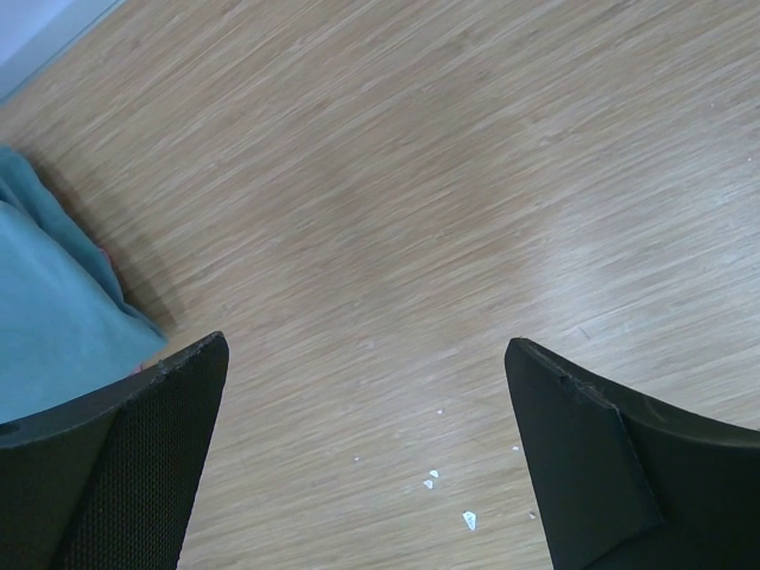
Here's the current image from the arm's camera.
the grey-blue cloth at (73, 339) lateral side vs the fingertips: Left
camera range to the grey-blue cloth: 343 millimetres
